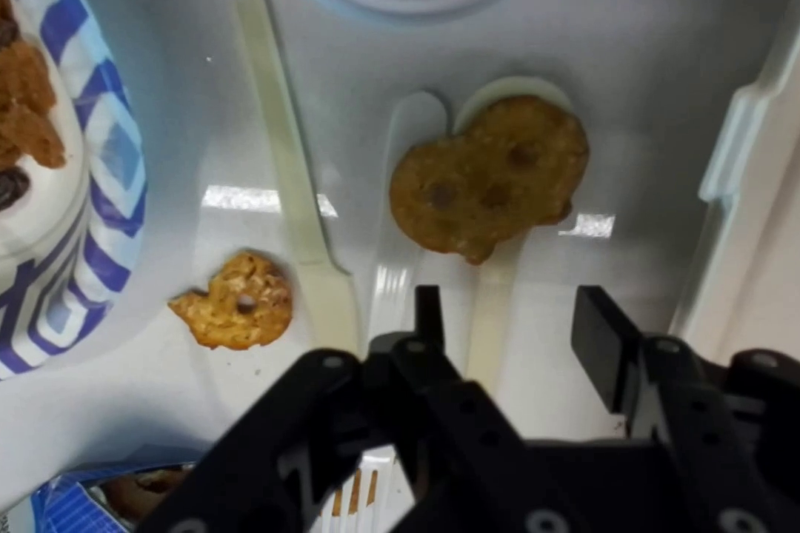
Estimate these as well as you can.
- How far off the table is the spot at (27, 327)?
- 3.5 centimetres
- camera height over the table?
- 16.7 centimetres
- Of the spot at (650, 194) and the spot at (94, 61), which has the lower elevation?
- the spot at (650, 194)
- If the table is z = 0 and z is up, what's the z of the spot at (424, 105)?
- 0.0 centimetres
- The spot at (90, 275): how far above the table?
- 3.7 centimetres
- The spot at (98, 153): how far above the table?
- 3.7 centimetres
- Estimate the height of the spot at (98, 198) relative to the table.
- 3.6 centimetres
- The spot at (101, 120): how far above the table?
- 3.7 centimetres
